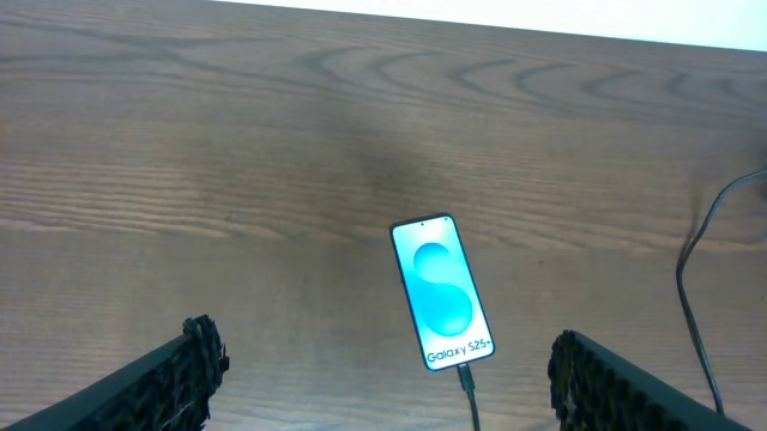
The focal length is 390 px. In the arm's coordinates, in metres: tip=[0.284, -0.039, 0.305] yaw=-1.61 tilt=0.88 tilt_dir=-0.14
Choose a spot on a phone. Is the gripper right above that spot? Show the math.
Phone: at (438, 280)
Spot straight below the gripper: (347, 378)
Gap right in the image ≈ 0.093 m
Gap up in the image ≈ 0.099 m
Image right, in the arm's axes = (cos(yaw), sin(yaw)) = (cos(-1.61), sin(-1.61)) = (-0.039, -0.999)
Image up, in the arm's axes = (-sin(yaw), cos(yaw)) = (0.999, -0.039)
Move = gap right × image right + gap up × image up = 0.093 × (-0.039, -0.999) + 0.099 × (0.999, -0.039) = (0.095, -0.097) m
Goal = tip + move = (0.284, -0.039) + (0.095, -0.097) = (0.379, -0.136) m
Length of the move = √(0.095² + (-0.097)²) = 0.136 m
Lined up (within 0.02 m)? 0.136 ≥ 0.02, so no
